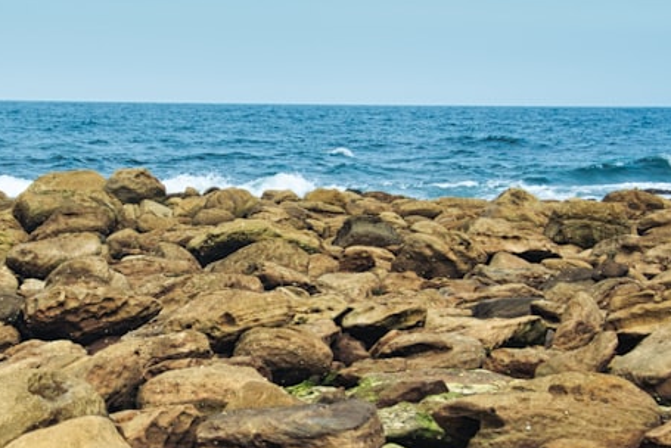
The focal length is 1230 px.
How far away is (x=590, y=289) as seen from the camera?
535 inches

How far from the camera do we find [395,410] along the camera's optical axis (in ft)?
27.8

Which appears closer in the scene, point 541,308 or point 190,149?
point 541,308

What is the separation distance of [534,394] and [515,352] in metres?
2.14

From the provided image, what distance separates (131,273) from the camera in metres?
13.2

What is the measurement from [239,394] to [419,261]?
23.3 ft

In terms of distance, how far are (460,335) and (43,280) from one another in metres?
4.45

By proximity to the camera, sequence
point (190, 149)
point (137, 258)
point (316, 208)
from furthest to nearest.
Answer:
1. point (190, 149)
2. point (316, 208)
3. point (137, 258)

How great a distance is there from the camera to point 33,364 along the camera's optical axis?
917 centimetres

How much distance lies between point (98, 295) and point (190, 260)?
407 cm

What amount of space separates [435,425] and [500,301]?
3.81 metres

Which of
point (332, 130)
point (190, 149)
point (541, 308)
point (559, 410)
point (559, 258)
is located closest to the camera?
point (559, 410)

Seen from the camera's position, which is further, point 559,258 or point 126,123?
point 126,123

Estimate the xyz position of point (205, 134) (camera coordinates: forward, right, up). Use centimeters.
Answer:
(6150, -649, 445)

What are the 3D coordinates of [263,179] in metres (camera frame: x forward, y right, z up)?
(37.73, -2.22, 1.37)

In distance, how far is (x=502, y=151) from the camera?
168ft

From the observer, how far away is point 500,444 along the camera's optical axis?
788 cm

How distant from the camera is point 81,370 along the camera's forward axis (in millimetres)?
8315

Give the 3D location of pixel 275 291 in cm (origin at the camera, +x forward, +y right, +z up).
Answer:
(1121, -55, -61)

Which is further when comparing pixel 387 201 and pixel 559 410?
pixel 387 201

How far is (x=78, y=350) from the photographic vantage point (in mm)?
9768

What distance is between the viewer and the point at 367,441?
7.55 m

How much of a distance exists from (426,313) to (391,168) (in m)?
31.0
